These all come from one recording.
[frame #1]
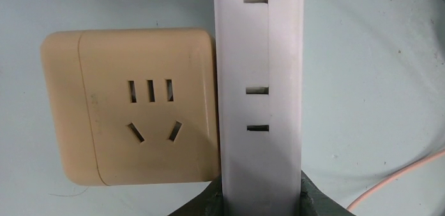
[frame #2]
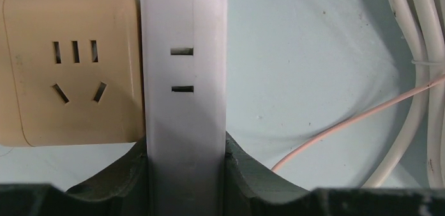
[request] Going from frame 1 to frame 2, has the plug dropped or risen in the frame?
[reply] Risen
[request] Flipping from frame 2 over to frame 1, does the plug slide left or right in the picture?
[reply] Right
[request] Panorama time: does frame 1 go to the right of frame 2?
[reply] No
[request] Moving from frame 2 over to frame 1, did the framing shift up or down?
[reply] Up
